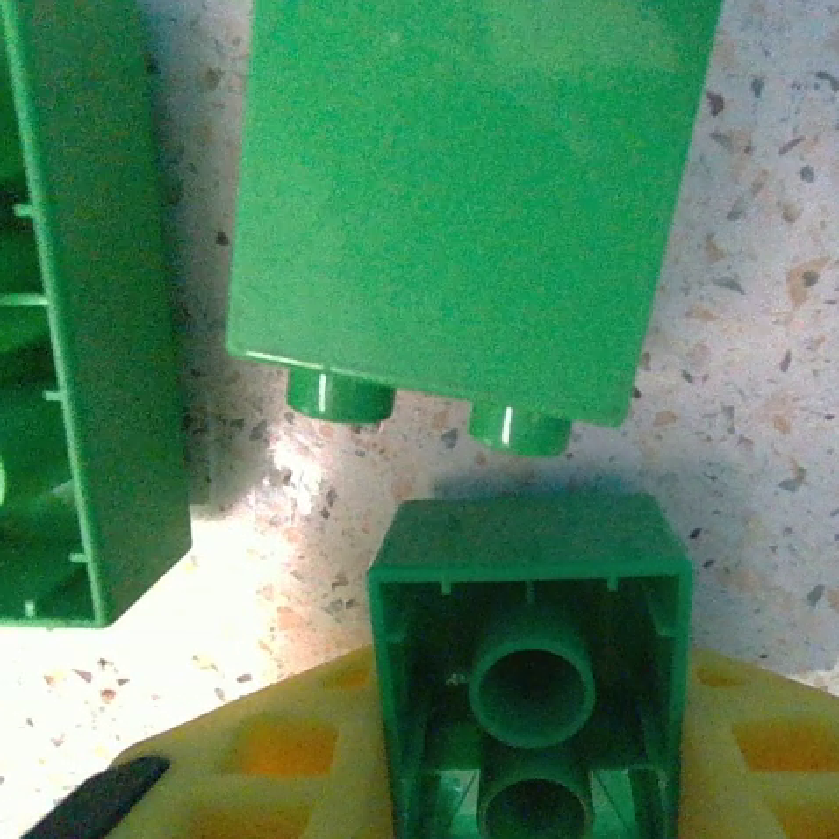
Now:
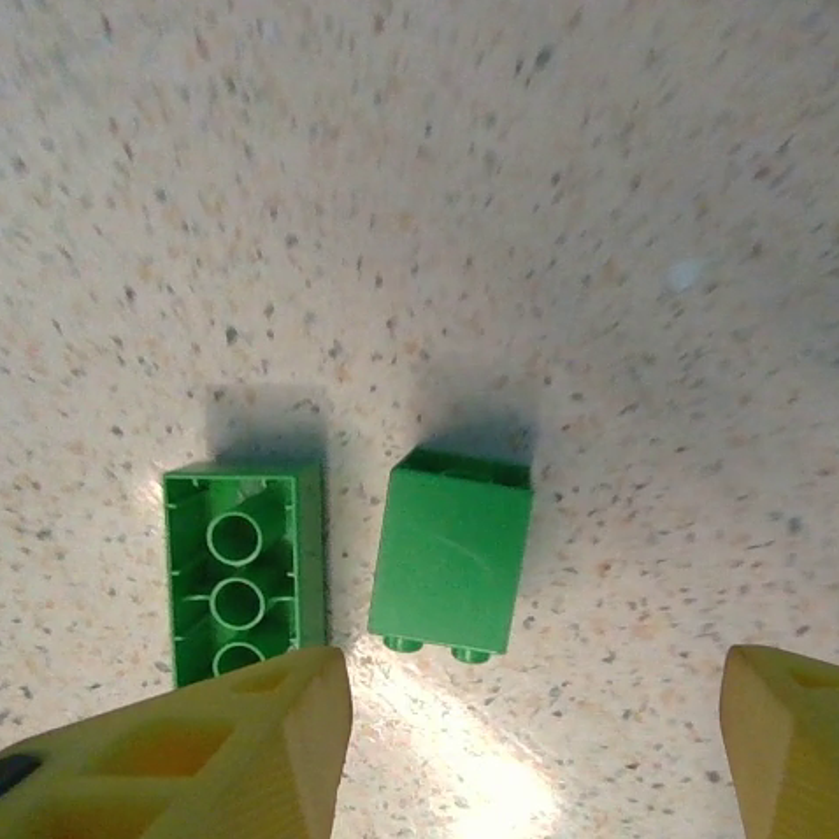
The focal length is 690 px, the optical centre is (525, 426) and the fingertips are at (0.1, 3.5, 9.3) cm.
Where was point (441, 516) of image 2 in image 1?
out of view
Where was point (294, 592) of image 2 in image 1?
[43, 285]
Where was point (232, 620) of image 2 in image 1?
out of view
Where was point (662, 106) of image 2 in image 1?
out of view
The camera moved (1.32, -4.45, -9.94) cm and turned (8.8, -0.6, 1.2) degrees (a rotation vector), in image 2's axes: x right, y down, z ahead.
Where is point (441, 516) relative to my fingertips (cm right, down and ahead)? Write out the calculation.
Same point in image 1: out of view, so can't triangulate
Estimated depth ≈ 15.0 cm
Right of the camera = (x - centre x) * depth / focal length = (441 - 525) * 15.0 / 690 = -1.8 cm
Down from the camera = (y - centre y) * depth / focal length = (516 - 426) * 15.0 / 690 = 2.0 cm
Offset = (right, down, depth) - fingertips = (-1.8, 2.0, 15.0) - (0.1, 3.5, 9.3) = (-1.9, -1.5, 5.7) cm
Between the fingers? no
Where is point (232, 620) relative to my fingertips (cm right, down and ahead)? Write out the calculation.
Same point in image 1: out of view, so can't triangulate
Estimated depth ≈ 16.4 cm
Right of the camera = (x - centre x) * depth / focal length = (232 - 525) * 16.4 / 690 = -7.0 cm
Down from the camera = (y - centre y) * depth / focal length = (620 - 426) * 16.4 / 690 = 4.6 cm
Offset = (right, down, depth) - fingertips = (-7.0, 4.6, 16.4) - (0.1, 3.5, 9.3) = (-7.1, 1.1, 7.1) cm
Between the fingers? no
